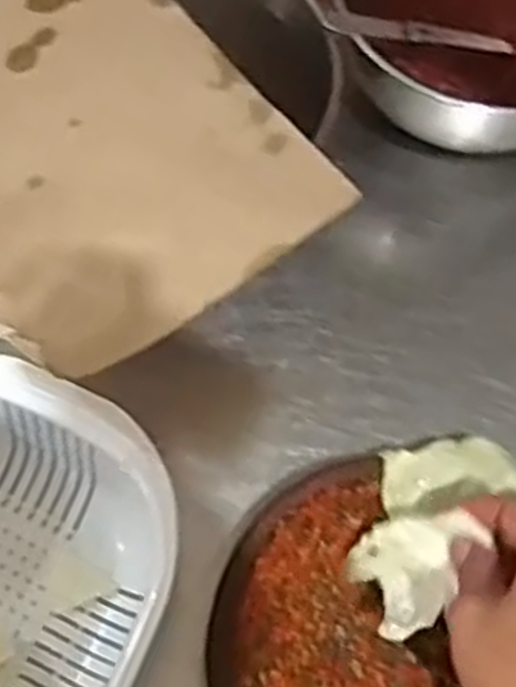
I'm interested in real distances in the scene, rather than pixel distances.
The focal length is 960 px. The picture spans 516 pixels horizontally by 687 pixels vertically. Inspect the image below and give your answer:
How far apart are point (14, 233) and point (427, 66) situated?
12.48 inches

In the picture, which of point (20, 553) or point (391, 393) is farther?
point (391, 393)

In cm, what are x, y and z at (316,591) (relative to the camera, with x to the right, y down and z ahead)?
(3.0, 13.6, 53.4)

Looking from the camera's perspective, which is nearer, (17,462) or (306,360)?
(17,462)

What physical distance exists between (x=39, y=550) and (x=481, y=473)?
25.0 centimetres

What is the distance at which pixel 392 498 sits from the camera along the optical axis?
1.759ft

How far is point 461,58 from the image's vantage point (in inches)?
25.87

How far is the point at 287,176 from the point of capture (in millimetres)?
513

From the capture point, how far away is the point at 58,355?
46.6 centimetres

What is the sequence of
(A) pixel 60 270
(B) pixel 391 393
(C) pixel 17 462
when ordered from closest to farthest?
(A) pixel 60 270 → (C) pixel 17 462 → (B) pixel 391 393

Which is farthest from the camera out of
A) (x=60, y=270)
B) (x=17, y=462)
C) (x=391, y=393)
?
(x=391, y=393)

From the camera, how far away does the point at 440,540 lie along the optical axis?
0.49 metres

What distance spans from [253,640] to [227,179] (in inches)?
9.68

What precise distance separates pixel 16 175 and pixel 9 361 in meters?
0.10

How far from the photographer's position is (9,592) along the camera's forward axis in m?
0.52

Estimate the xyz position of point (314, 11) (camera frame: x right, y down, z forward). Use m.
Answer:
(0.031, -0.187, 0.545)

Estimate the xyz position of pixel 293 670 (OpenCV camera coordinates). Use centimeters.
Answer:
(1.7, 17.4, 51.5)

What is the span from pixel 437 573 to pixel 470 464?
75 mm

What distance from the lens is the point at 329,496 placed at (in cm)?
53.5

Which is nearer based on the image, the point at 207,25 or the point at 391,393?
the point at 207,25

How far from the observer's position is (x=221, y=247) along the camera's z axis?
19.67 inches

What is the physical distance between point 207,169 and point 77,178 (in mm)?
72

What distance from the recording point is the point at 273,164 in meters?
0.52
